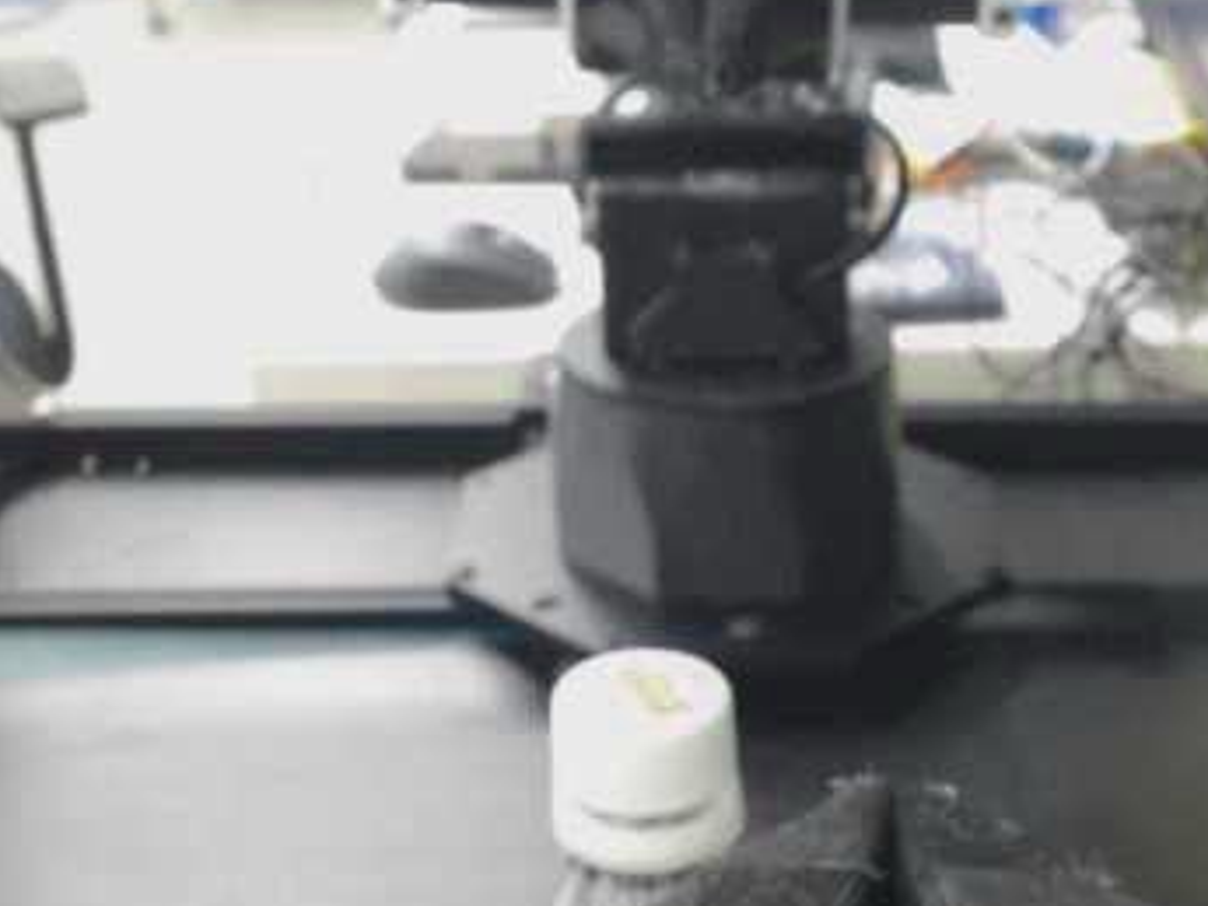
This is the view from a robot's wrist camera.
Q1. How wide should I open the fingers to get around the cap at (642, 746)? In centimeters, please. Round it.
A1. My estimate is 3 cm.

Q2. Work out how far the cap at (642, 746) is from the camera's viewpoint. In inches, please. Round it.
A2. Depth: 15 in.

